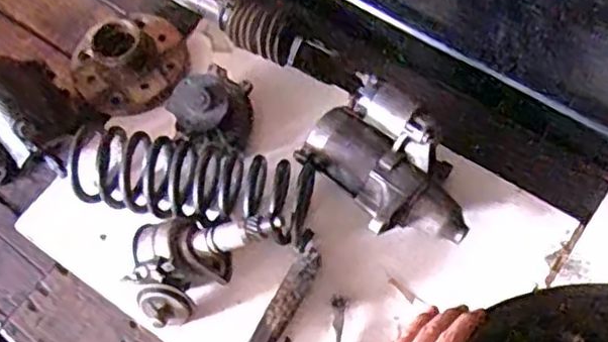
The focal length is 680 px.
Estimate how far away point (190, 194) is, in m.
0.696
